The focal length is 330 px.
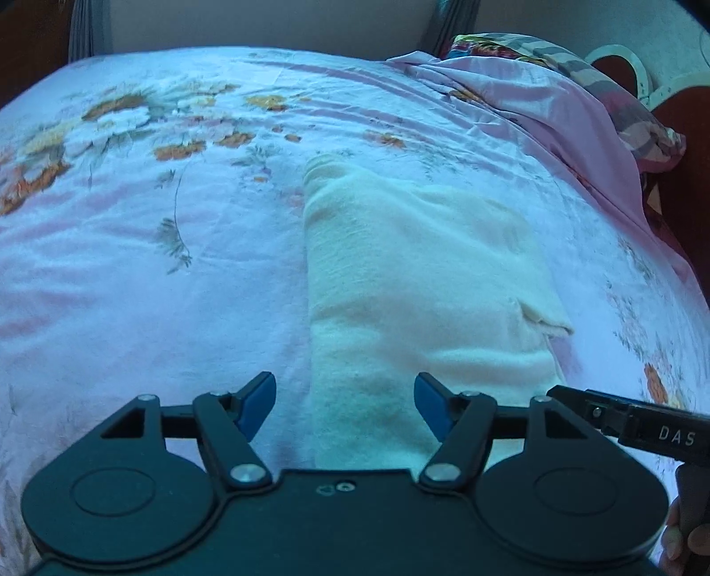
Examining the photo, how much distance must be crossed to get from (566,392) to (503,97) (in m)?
0.717

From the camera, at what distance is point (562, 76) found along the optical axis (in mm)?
515

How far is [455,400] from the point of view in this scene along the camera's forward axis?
0.105 metres

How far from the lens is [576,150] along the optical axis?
52.6 cm

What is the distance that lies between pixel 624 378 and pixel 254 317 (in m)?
0.354

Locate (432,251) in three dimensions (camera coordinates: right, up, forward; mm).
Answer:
(64, 36, 237)

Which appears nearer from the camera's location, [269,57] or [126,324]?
[126,324]

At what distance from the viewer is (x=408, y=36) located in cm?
132.0

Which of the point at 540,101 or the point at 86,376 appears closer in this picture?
the point at 86,376

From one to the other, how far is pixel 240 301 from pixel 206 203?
0.113 m

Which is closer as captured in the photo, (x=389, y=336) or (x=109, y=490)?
(x=109, y=490)

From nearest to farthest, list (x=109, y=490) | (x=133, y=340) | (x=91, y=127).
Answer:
1. (x=109, y=490)
2. (x=133, y=340)
3. (x=91, y=127)

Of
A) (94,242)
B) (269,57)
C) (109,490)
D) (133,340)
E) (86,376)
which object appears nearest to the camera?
(109,490)

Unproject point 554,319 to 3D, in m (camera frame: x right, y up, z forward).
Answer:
(0.176, -0.016, 0.240)

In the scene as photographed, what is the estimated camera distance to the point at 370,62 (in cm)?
85.1

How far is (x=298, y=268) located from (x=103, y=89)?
680 millimetres

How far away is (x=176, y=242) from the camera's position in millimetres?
229

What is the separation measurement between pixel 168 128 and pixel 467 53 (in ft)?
2.851

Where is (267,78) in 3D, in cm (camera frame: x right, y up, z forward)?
(-15.6, 43.9, 53.4)

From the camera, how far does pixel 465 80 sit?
65.1cm

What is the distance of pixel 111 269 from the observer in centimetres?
19.8

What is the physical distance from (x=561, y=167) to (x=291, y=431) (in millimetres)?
706

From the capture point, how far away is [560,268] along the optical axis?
0.324m
